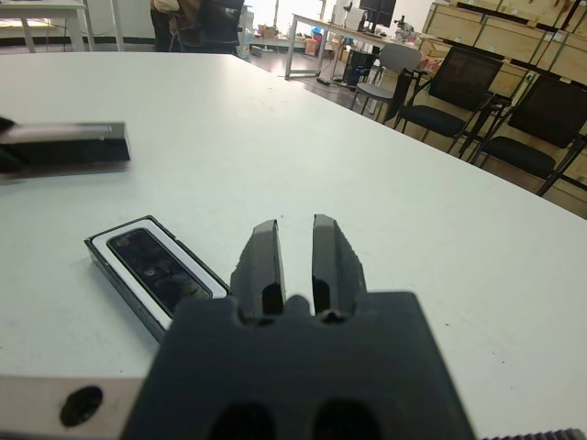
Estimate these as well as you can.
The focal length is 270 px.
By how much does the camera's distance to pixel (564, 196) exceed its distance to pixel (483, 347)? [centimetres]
About 183.5 centimeters.
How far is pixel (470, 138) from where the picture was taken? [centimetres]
About 211.5 centimeters.
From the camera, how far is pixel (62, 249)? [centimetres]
About 20.5 centimeters.
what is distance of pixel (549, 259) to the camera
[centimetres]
About 33.6 centimeters.
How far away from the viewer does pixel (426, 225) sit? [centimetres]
About 33.9 centimeters.
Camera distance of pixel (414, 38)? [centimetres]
About 302.2 centimeters.
